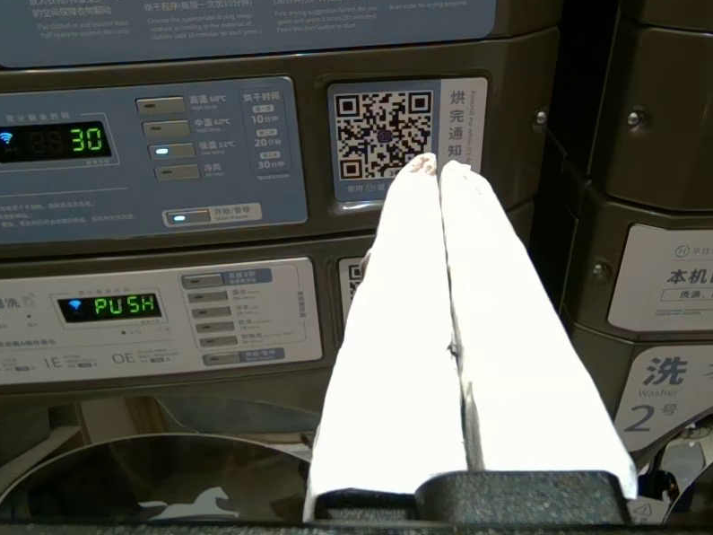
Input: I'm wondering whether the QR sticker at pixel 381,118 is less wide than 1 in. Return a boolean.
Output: false
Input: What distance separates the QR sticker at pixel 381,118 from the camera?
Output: Somewhere near 37.6 cm.
